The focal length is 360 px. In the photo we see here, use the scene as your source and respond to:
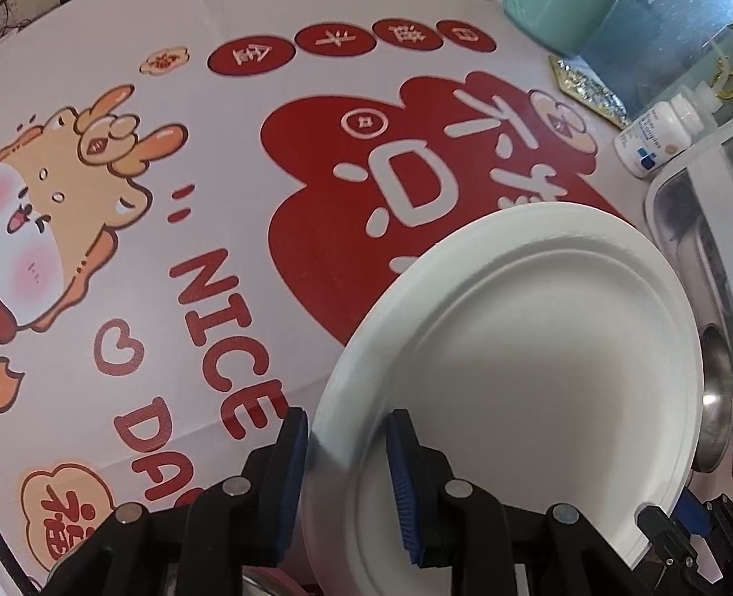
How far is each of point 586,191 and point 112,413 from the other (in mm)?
412

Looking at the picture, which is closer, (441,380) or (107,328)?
(441,380)

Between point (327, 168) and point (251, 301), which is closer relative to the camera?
point (251, 301)

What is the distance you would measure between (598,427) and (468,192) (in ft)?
0.59

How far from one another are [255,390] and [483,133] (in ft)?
0.86

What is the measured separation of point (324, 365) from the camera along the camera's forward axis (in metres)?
0.20

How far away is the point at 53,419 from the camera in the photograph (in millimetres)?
150

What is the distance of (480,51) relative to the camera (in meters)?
0.31

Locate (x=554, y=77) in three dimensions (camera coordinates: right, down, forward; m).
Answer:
(0.230, -0.271, 0.330)

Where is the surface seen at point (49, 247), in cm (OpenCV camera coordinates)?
(-21.9, -4.2, 17.6)

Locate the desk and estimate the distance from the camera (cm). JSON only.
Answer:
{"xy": [205, 128], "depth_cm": 22.2}

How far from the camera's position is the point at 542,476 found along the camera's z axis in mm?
129

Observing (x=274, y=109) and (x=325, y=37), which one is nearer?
(x=274, y=109)

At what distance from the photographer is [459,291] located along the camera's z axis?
11.5 cm

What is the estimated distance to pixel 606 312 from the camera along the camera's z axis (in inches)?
5.09

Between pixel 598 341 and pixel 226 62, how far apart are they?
327 millimetres

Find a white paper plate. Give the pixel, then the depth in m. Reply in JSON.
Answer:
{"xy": [531, 355], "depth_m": 0.126}

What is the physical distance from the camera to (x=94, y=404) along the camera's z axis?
0.16 meters

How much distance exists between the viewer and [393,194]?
0.23 metres
